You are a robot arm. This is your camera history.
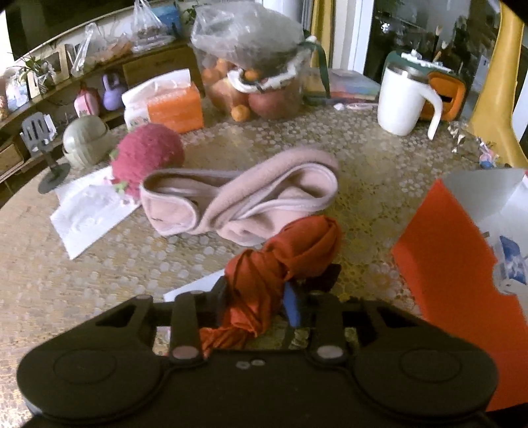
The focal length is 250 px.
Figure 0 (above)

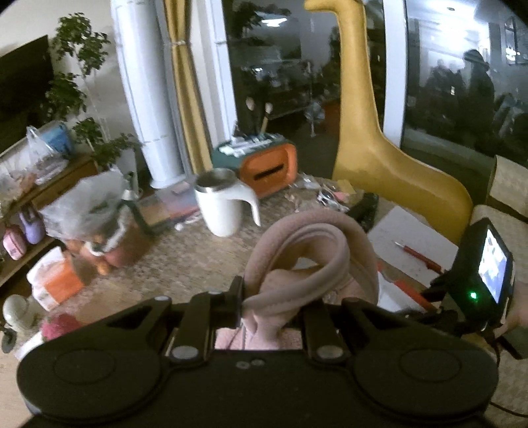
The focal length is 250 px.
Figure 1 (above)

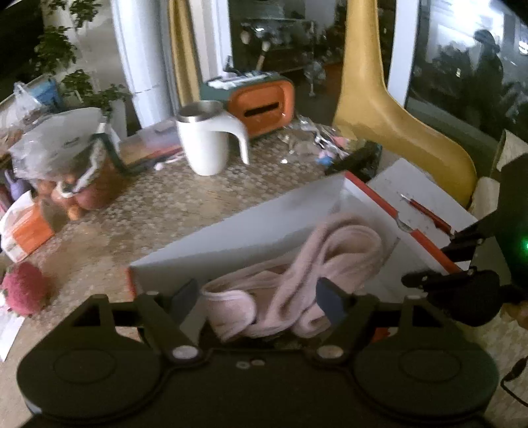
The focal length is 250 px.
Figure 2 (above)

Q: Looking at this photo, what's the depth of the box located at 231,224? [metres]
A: 0.255 meters.
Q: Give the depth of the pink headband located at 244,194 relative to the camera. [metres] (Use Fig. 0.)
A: 0.231 meters.
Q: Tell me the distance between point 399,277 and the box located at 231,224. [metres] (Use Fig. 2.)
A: 0.213 meters.
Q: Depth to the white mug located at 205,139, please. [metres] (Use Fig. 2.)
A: 0.418 meters.
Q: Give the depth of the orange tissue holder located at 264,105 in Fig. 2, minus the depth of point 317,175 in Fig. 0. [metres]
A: 0.286 meters.
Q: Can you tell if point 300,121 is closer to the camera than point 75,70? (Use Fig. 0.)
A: Yes.
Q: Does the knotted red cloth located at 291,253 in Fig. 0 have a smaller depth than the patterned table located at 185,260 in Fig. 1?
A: Yes.
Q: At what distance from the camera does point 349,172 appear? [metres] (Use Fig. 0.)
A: 0.331 meters.
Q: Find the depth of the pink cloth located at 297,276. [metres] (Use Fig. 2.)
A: 0.226 meters.
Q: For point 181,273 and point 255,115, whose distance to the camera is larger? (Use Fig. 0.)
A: Point 255,115.
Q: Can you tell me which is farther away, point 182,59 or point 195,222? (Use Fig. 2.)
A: Point 182,59.
